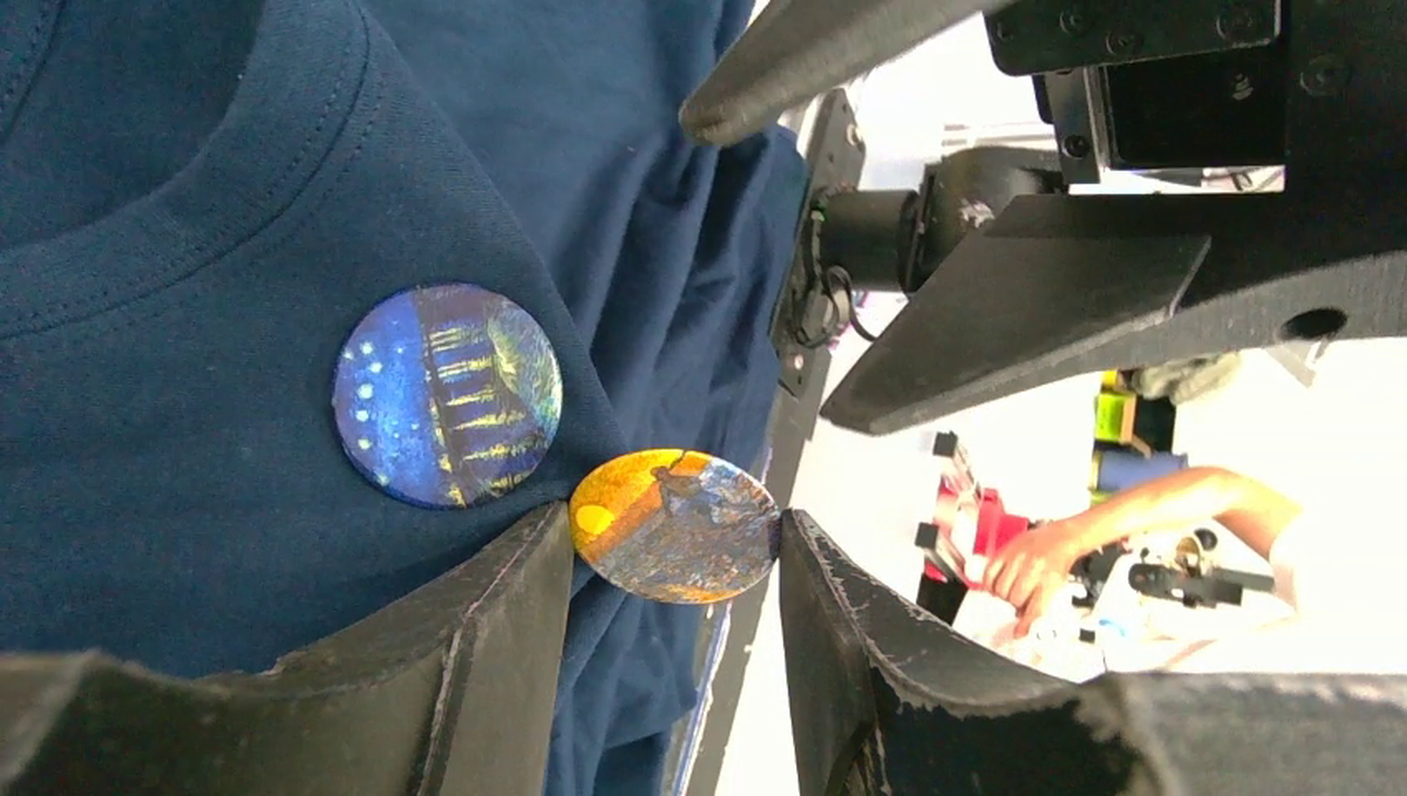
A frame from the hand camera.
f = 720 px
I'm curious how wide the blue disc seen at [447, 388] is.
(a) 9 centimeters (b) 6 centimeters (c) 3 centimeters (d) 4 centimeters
(d)
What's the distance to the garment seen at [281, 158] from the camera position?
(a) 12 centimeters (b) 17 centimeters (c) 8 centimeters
(a)
